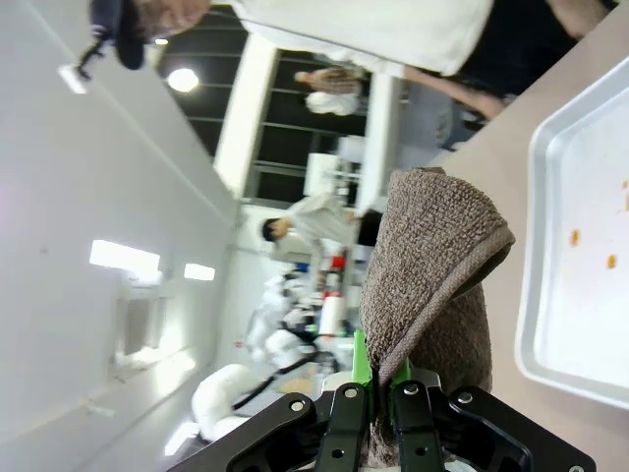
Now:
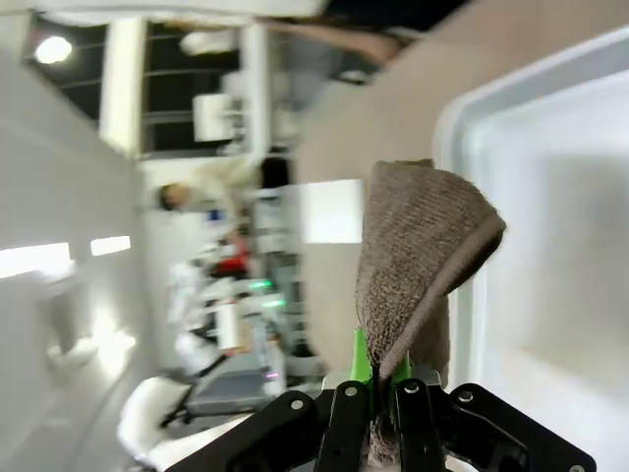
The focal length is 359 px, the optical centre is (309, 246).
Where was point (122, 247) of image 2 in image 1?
[206, 277]
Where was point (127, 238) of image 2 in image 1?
[213, 271]
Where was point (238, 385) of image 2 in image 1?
hidden
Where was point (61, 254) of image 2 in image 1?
[153, 262]
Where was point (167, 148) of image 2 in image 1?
[270, 198]
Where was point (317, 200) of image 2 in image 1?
hidden
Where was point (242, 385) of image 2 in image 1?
hidden
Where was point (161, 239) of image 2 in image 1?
[245, 281]
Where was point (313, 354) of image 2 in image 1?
hidden
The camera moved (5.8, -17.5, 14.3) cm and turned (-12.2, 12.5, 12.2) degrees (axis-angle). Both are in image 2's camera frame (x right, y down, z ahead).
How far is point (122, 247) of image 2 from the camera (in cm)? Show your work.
Match in image 1: (206, 277)
Lens distortion: too large to triangulate
Estimated depth: about 445.7 cm
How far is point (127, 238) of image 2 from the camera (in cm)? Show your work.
Match in image 1: (213, 271)
Lens distortion: too large to triangulate
Estimated depth: about 470.1 cm
